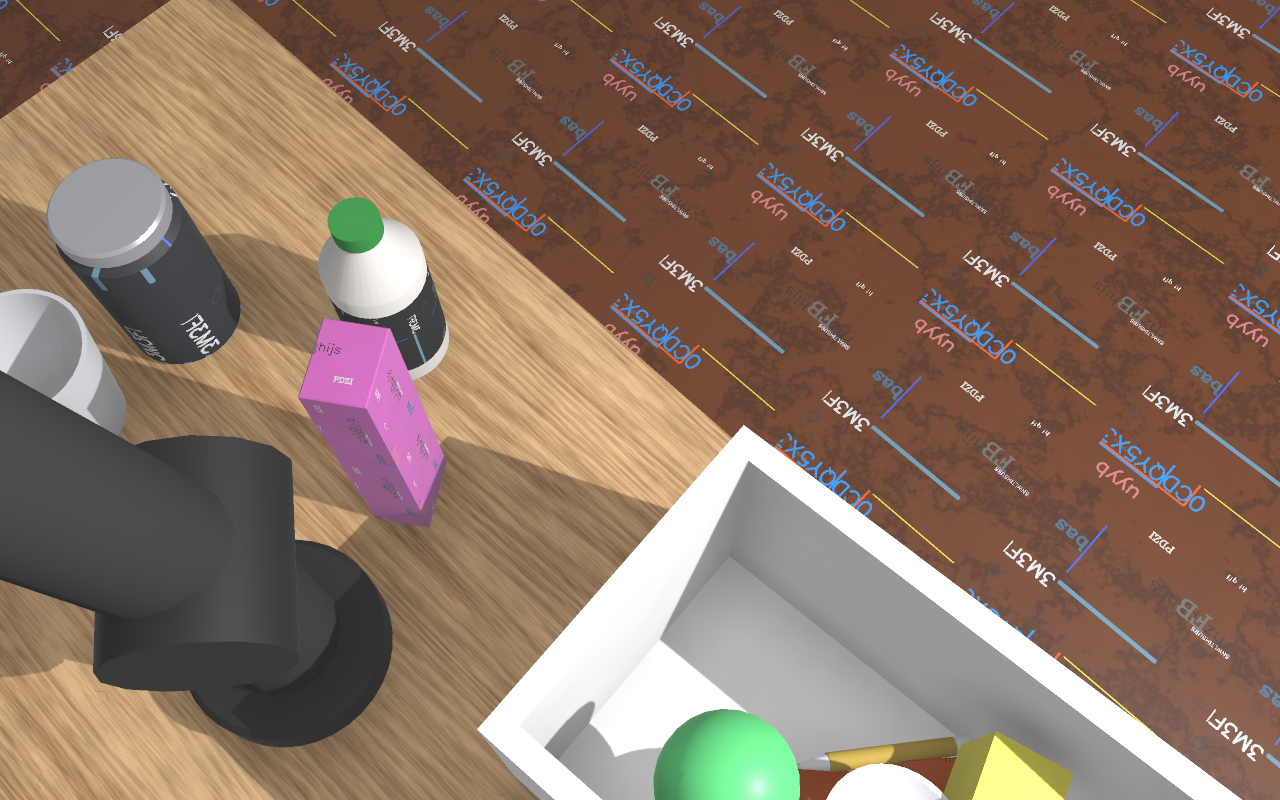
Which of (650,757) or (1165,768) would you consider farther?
(650,757)

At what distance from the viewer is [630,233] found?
1.743 m

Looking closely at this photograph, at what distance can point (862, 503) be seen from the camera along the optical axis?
5.169 feet

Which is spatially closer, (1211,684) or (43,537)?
(43,537)

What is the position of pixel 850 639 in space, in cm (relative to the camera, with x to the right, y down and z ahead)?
(12.5, 14.3, 73.1)

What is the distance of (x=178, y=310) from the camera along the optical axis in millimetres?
776

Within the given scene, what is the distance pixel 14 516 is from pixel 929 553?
1.265 metres

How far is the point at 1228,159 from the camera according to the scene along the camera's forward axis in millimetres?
1785

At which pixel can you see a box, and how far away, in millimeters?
(374, 420), 631 millimeters

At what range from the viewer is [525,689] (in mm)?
577

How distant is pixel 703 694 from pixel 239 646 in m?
0.296

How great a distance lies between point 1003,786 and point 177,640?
0.396 metres

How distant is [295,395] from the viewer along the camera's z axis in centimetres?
82.7

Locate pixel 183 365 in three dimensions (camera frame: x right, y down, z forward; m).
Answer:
(-0.311, -0.024, 0.837)

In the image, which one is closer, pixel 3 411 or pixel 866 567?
pixel 3 411

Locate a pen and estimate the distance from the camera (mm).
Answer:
(886, 754), 649 mm

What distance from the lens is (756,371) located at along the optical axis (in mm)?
1653

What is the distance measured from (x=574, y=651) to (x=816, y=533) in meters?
0.142

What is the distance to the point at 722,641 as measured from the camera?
75.4 centimetres
